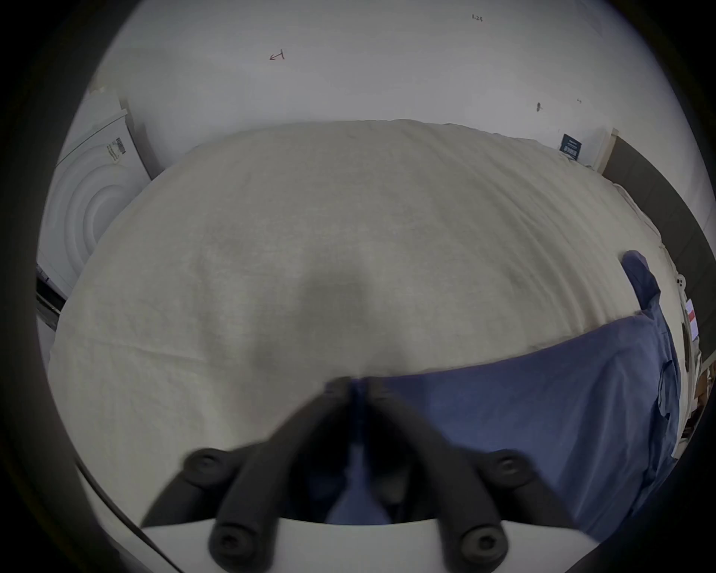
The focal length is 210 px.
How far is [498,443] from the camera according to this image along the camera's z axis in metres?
0.082

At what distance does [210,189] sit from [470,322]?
0.381 metres

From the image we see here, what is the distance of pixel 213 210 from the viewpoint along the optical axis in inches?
8.64

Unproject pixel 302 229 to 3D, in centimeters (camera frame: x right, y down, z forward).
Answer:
(-5.1, -5.2, 18.5)

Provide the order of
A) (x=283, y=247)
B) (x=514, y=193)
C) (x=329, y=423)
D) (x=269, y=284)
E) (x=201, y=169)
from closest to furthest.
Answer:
1. (x=329, y=423)
2. (x=269, y=284)
3. (x=283, y=247)
4. (x=514, y=193)
5. (x=201, y=169)

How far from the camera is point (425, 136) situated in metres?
0.373

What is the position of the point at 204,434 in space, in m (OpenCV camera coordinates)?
(-0.097, 0.093, 0.089)

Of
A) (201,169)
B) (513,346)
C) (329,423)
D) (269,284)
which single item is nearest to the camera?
(329,423)

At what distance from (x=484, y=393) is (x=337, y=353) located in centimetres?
9.3

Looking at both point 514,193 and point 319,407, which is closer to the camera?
point 319,407

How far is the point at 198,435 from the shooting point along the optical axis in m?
0.088

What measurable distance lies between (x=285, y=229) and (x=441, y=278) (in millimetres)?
144

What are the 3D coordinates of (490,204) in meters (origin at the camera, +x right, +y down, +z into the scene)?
(0.158, -0.099, 0.211)

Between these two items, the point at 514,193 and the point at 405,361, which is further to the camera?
the point at 514,193

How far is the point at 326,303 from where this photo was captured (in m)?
0.141

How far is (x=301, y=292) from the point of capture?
0.147 meters

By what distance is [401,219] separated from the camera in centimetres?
19.0

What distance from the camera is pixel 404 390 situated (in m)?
0.106

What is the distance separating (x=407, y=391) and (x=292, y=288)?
0.338ft

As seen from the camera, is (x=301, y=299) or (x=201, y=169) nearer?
(x=301, y=299)

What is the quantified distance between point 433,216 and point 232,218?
8.57 inches

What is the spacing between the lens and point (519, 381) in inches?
4.01

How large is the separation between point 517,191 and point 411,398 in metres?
0.323
